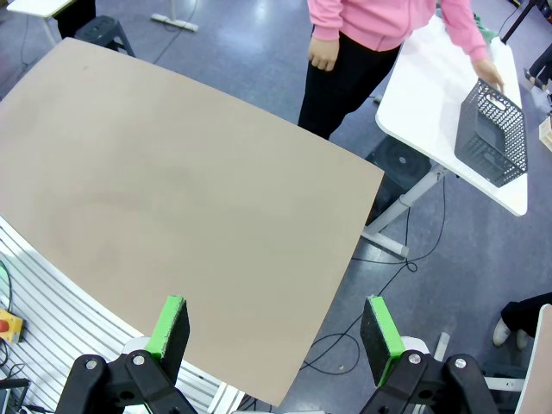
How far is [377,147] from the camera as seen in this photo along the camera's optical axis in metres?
1.352

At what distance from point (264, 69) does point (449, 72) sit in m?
1.374

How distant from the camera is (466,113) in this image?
2.724 feet

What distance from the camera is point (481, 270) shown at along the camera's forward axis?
1667 mm

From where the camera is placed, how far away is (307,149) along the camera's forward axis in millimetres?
750

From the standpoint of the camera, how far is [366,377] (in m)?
1.380

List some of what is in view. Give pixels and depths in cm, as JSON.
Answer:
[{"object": "table", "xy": [173, 191], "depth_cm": 66.9}, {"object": "basket", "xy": [492, 133], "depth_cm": 89.1}]

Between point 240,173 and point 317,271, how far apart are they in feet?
0.906

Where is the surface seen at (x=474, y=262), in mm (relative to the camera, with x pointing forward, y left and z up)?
(1679, -1238, -301)

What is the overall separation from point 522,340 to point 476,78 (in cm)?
166.7

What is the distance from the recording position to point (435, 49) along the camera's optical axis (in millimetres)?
1029

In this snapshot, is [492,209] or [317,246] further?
[492,209]

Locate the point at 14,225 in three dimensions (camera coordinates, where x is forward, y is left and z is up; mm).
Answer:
(582, 659, -27)

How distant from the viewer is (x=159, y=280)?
594mm

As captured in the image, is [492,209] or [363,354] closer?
[363,354]

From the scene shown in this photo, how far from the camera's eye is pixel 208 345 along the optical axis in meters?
0.560

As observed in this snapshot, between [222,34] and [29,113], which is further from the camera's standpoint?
[222,34]

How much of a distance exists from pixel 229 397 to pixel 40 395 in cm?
53.5
